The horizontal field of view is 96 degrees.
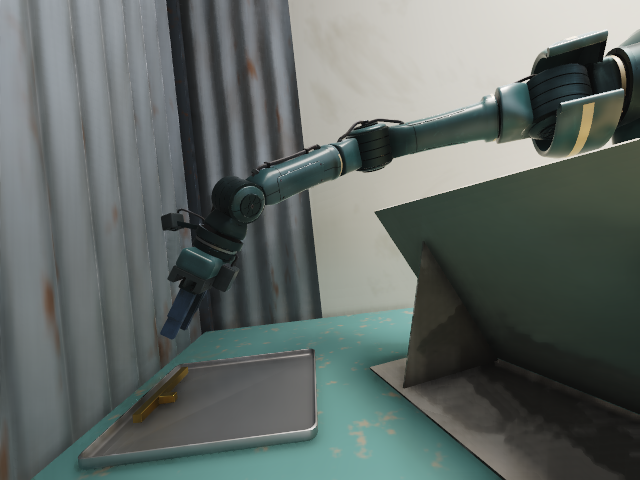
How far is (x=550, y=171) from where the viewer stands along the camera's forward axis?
0.23 m

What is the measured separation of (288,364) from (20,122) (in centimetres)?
52.4

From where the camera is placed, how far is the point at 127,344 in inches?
20.41

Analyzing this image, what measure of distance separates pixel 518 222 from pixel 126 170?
669mm

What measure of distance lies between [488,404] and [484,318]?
12.0 cm

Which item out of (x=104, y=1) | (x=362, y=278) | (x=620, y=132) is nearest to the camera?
(x=620, y=132)

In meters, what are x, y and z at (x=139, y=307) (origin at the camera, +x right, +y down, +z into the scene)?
(-0.362, 0.136, 0.580)

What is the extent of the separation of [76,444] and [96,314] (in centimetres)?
17.1

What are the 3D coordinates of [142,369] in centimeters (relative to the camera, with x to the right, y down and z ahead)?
(-35.2, 25.7, 57.3)

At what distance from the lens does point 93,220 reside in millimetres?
487

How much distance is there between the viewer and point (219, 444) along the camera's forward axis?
321 mm

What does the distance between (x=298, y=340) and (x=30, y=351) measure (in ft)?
1.47

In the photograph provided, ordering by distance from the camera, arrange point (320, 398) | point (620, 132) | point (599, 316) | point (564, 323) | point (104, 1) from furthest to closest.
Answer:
point (104, 1)
point (620, 132)
point (320, 398)
point (564, 323)
point (599, 316)

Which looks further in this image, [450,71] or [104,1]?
[450,71]

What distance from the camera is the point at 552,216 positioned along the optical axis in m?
0.25

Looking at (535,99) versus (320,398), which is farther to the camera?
(535,99)

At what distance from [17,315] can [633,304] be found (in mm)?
635

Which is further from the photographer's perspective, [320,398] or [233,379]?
[233,379]

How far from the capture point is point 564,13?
35.09 inches

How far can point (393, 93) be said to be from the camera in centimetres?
87.4

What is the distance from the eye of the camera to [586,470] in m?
0.25

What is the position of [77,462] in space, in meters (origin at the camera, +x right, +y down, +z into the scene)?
(-0.279, 0.256, 0.332)

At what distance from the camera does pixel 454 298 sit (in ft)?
1.45
